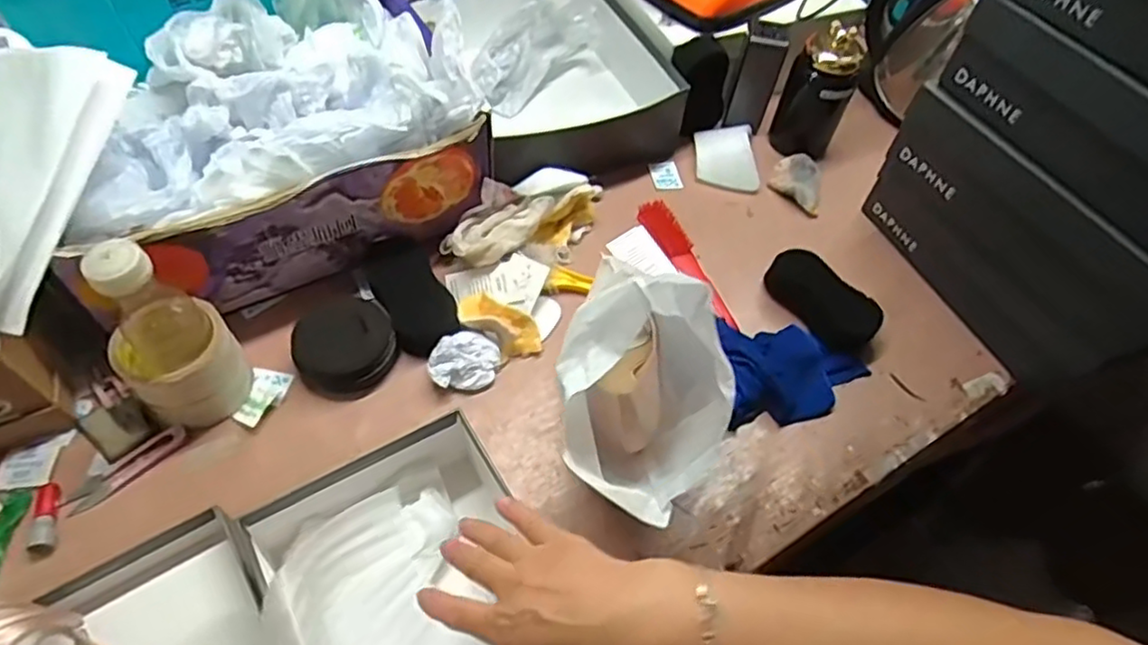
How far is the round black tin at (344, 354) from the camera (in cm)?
64.5
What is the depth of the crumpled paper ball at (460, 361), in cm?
65.1
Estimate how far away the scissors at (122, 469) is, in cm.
58.2
